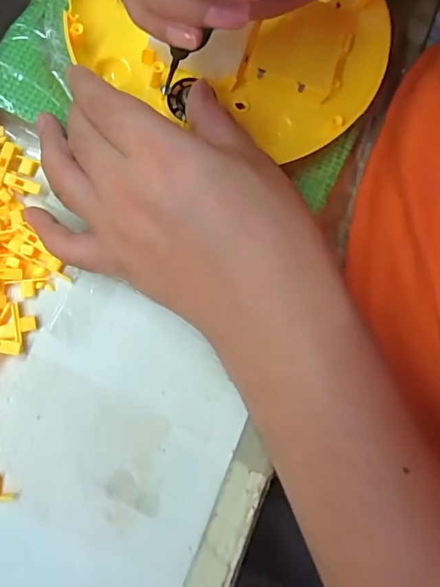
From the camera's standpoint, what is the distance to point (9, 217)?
25.0 cm

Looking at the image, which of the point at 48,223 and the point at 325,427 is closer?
the point at 325,427

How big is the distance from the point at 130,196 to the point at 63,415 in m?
0.126

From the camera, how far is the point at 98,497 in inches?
10.42

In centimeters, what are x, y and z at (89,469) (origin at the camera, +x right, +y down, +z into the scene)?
(-7.0, 8.4, 26.3)

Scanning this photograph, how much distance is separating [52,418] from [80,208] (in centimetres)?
11.2

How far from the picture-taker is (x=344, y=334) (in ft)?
0.677

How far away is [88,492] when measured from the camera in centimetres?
26.3

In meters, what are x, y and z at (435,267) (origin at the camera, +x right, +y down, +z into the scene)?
(0.101, -0.019, 0.268)

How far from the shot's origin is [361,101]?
0.895 feet

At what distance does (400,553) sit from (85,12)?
28.4cm

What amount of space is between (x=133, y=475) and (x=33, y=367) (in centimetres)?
7.3

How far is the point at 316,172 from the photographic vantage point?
0.287 metres

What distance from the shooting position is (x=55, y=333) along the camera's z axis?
0.260 meters

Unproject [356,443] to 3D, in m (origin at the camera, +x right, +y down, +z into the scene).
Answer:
(0.043, 0.047, 0.202)

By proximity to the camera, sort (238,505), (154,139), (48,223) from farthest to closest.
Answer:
(238,505) → (48,223) → (154,139)

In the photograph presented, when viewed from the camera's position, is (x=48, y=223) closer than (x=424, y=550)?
No

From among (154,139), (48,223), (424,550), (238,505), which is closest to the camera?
(154,139)

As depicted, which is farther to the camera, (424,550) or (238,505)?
(238,505)

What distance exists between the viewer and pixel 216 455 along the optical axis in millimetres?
282

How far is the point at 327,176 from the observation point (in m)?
0.288

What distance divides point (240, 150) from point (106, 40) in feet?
0.389

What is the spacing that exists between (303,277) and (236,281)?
25 millimetres
